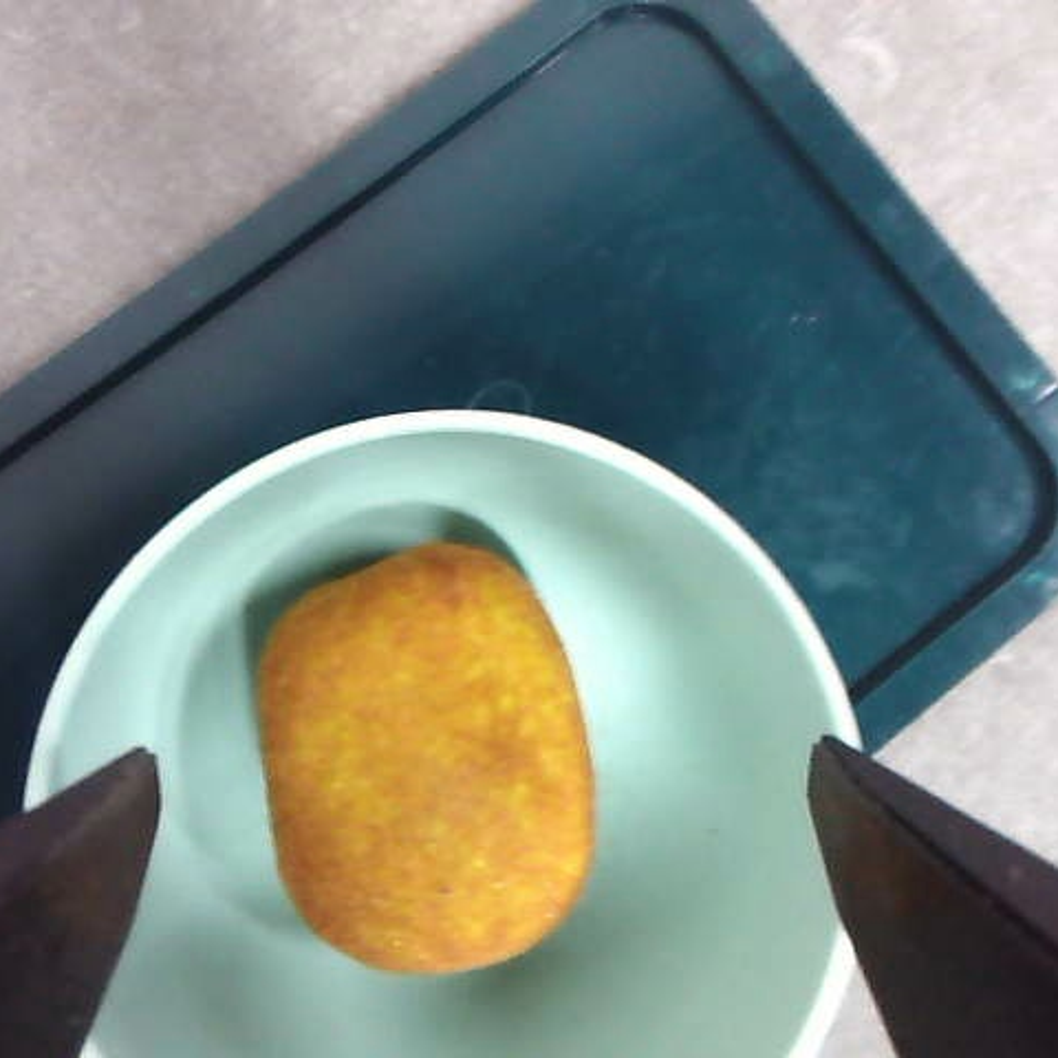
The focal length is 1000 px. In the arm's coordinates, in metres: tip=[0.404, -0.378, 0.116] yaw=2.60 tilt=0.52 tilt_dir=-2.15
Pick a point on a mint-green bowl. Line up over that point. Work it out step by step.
Mint-green bowl: at (699, 946)
Spot straight below the gripper: (490, 754)
Offset right in the image: about 0.034 m
Offset up in the image: about -0.032 m
Image right, in the arm's axes = (cos(yaw), sin(yaw)) = (cos(2.60), sin(2.60)) = (-0.857, 0.516)
Image up, in the arm's axes = (-sin(yaw), cos(yaw)) = (-0.516, -0.857)
Move = offset right * image right + offset up * image up = 0.034 * (-0.857, 0.516) + (-0.032) * (-0.516, -0.857) = (-0.013, 0.045) m
Goal = tip + move = (0.404, -0.378) + (-0.013, 0.045) = (0.391, -0.333) m
Distance to move = sqrt((-0.013)^2 + 0.045^2) = 0.047 m
Already lined up (within 0.02 m)? 0.047 >= 0.02, so no
